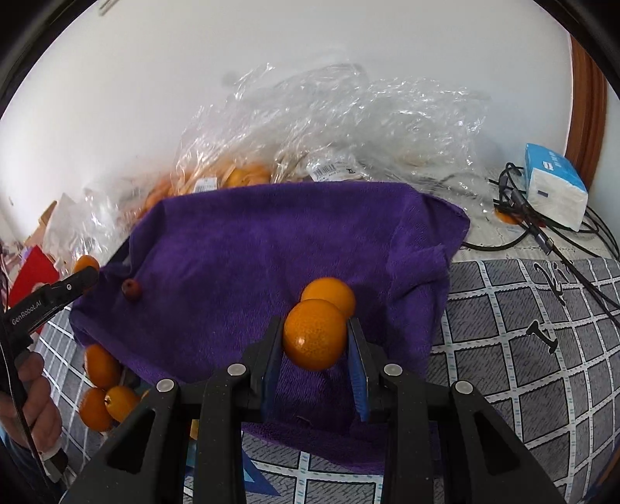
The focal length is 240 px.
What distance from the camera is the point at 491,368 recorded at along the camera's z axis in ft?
0.353

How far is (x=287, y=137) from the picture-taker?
0.948 ft

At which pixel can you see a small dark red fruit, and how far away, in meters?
(131, 291), 0.192 meters

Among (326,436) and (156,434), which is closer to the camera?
(156,434)

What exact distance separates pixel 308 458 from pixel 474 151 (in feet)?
1.118

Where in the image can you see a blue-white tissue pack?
(554, 190)

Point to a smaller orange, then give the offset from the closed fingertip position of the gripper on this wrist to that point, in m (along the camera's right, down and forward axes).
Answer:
[314, 333], offset (-0.001, -0.007, -0.028)

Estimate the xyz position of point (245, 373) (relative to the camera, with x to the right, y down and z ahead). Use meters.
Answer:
(-0.024, 0.038, 0.075)

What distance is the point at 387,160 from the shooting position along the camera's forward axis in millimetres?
245

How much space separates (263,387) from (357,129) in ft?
0.907

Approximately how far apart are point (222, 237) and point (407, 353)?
0.212 meters

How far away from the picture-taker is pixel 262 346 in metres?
0.092

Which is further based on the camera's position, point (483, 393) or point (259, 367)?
point (483, 393)

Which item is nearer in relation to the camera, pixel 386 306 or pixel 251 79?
pixel 386 306

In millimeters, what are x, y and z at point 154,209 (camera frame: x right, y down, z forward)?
(-223, -76, 276)

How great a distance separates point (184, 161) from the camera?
12.42 inches

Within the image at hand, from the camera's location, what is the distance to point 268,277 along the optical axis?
193mm

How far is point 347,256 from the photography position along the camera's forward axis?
191 mm

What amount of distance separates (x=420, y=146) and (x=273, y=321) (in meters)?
0.267

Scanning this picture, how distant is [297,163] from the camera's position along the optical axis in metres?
0.255
